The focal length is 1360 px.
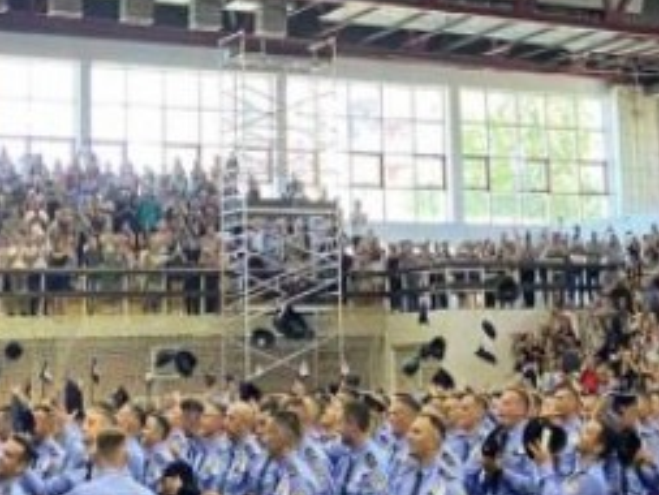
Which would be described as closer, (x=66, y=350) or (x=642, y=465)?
(x=642, y=465)

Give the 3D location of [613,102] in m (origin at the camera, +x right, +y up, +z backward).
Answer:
(7.37, 3.76, -35.11)

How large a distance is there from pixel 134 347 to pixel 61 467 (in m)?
13.0

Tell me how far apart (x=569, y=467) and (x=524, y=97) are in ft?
87.2

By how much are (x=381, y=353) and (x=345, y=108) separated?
894 centimetres

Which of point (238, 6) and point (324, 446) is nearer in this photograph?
point (324, 446)

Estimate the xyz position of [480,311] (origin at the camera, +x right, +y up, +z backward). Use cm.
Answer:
(295, -124, -2656)

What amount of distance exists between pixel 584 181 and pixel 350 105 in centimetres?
681

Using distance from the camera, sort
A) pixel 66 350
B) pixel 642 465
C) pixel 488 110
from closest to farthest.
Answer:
pixel 642 465 → pixel 66 350 → pixel 488 110

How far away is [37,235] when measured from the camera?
77.6ft

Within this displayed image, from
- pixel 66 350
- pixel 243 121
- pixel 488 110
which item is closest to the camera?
pixel 66 350

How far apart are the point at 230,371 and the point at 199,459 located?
12826 mm

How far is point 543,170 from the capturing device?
113ft

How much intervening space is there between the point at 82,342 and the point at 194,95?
32.9 ft

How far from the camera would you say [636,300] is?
2600 centimetres

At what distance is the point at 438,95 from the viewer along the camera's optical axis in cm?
3326

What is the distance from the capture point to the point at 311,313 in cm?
2352

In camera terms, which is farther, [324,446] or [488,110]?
[488,110]

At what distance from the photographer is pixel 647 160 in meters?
35.0

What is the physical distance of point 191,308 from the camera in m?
23.6

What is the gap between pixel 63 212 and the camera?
24.5 meters

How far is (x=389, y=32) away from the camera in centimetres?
3093

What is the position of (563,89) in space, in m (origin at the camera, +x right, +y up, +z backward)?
(6.03, 4.06, -34.76)
